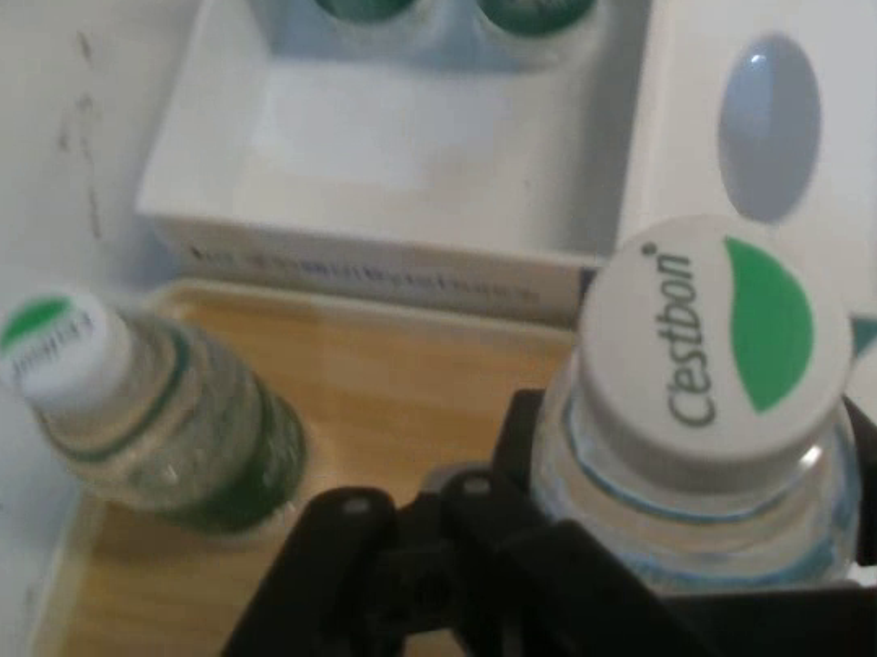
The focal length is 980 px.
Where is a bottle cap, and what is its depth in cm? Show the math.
Position in the image: (715, 352)
Opposite edges: (608, 262), (805, 453)
Apparent size = √((805 − 608)² + (453 − 262)²) = 274 px
Physical size ≈ 3.6 cm
Depth = focal length × physical size / apparent size = 980 × 3.6 / 274 = 12.9 cm
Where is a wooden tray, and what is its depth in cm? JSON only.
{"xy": [401, 392], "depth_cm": 43.3}
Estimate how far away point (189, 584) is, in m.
0.407
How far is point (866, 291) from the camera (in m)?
0.366
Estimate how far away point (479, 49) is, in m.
0.502
